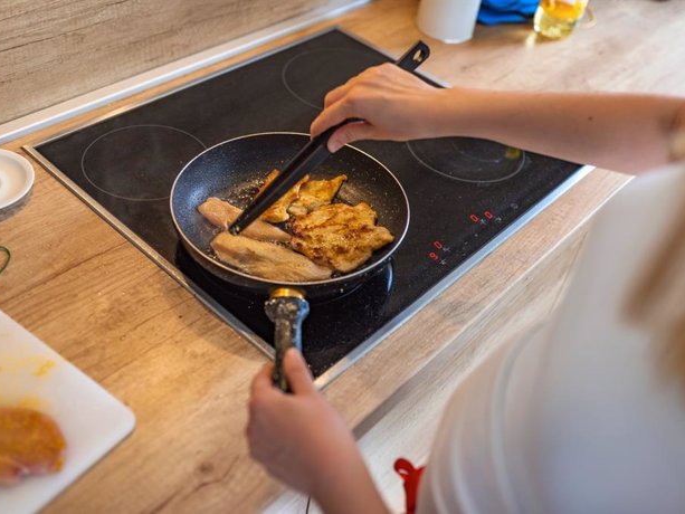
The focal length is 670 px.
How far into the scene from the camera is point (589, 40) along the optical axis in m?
1.47

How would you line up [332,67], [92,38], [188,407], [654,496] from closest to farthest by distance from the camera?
[654,496], [188,407], [92,38], [332,67]

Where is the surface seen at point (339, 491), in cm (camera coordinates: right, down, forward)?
(0, 19, 55)

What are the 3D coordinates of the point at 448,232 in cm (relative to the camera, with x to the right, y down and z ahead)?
(15, -3, 95)

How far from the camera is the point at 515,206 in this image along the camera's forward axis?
3.30ft

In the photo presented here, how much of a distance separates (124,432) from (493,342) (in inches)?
22.9

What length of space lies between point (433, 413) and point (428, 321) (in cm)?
25

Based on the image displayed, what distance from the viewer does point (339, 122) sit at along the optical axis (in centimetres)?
81

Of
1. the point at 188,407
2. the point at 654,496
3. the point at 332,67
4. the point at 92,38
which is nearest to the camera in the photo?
the point at 654,496

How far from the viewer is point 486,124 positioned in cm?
79

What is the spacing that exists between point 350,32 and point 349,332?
784mm

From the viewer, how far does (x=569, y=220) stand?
993 millimetres

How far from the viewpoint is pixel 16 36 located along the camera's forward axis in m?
0.92

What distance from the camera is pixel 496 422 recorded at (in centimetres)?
52

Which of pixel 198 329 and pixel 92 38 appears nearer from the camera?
pixel 198 329

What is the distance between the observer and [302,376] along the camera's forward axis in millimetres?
585

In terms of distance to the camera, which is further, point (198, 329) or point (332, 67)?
point (332, 67)

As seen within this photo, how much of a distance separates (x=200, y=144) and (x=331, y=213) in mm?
268

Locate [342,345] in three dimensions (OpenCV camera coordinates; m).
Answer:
(0.00, 0.10, 0.76)

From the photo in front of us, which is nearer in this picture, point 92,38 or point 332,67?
point 92,38

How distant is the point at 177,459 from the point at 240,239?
296mm

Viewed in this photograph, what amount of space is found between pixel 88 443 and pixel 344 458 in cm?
26

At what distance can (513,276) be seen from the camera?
2.92 ft
